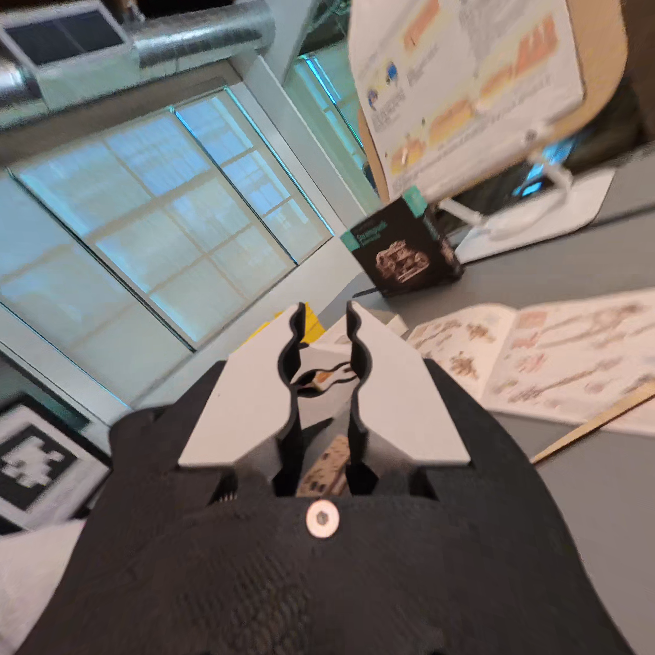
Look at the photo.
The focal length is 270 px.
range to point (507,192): 2841 mm
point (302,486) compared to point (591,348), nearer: point (591,348)
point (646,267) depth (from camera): 256 mm
